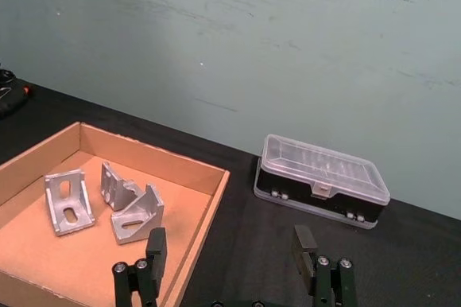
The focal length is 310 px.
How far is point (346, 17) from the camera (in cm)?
60.4
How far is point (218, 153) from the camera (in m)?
0.467
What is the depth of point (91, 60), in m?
0.814
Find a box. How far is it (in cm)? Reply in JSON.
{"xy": [332, 184], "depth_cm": 36.6}
